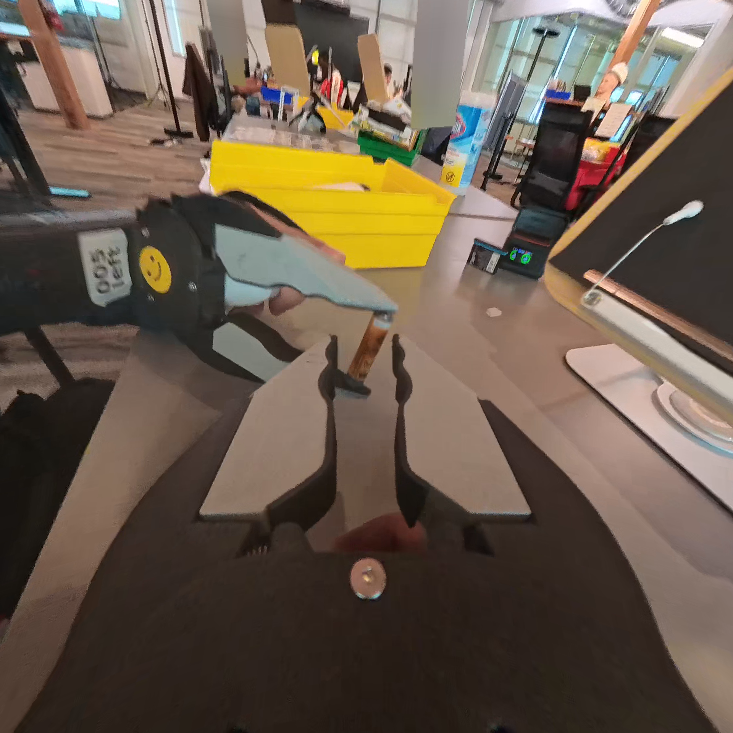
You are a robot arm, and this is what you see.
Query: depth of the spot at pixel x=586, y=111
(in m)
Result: Estimated at 1.805 m.
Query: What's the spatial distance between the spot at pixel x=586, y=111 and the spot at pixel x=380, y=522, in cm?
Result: My estimate is 260.8 cm.
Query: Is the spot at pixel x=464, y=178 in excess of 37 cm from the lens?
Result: yes
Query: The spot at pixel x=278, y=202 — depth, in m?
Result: Depth: 0.335 m.
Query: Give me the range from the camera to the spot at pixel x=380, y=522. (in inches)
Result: Around 7.4 in.
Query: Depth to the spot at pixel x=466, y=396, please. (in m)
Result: Roughly 0.096 m.
